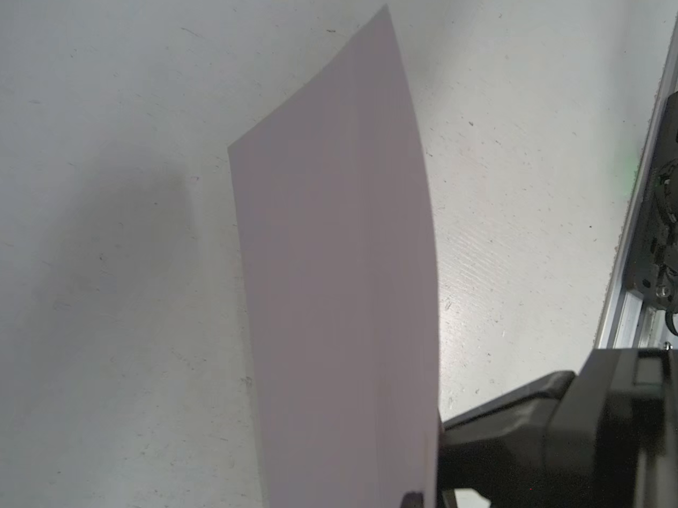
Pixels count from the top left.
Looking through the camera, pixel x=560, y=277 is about 26.5 cm away.
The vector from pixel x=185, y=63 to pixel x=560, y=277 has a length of 28.6 cm.
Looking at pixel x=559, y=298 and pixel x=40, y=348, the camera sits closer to pixel x=40, y=348.
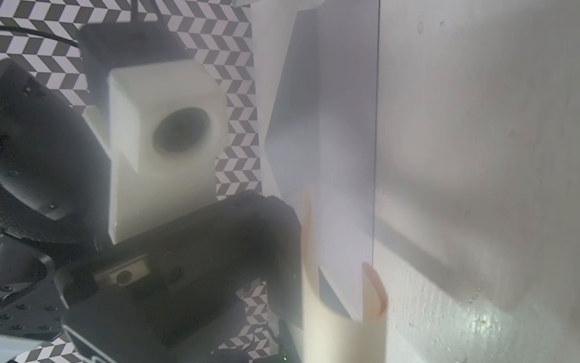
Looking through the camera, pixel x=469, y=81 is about 11.3 cm away.
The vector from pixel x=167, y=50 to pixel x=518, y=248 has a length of 13.7 cm.
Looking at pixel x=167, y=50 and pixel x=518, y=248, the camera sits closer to pixel x=518, y=248.
